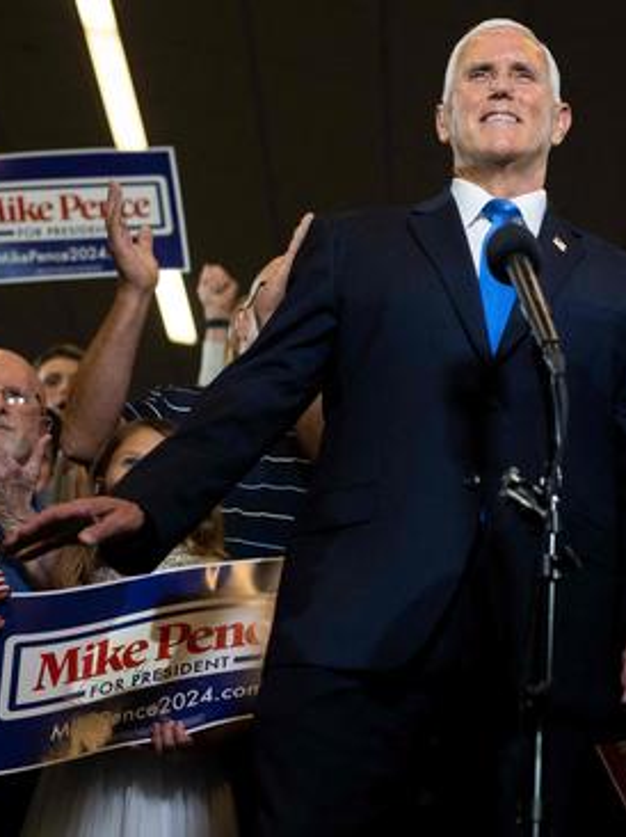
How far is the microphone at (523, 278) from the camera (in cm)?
224.8
